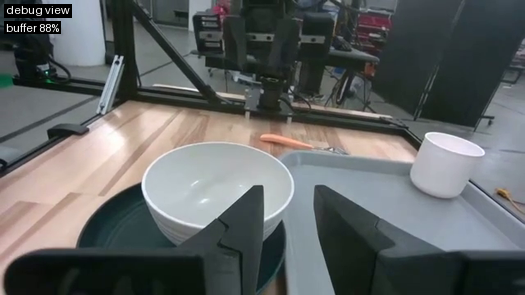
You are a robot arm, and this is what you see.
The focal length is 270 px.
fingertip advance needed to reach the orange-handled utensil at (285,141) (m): 0.43
